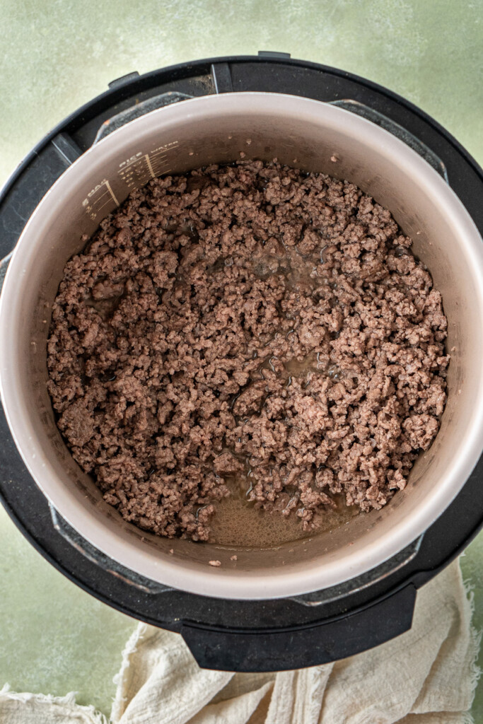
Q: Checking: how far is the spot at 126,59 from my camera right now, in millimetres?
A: 548
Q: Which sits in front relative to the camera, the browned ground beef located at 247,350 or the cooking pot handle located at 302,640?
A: cooking pot handle
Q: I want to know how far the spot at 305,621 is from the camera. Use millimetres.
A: 461
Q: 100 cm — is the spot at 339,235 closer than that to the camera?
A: yep
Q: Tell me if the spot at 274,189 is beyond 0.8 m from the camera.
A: nope
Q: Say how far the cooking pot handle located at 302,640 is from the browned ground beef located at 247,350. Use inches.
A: 6.5
